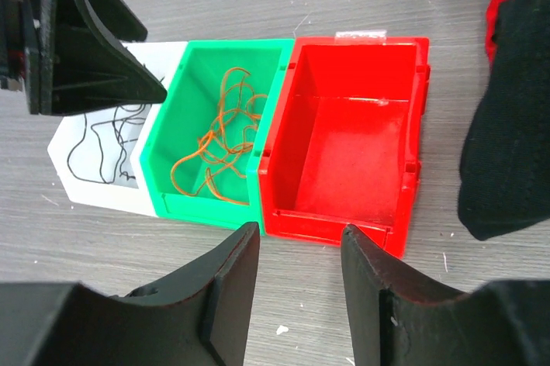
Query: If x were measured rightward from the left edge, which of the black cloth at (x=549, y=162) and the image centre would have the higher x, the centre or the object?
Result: the object
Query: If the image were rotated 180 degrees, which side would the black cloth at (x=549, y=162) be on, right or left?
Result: left
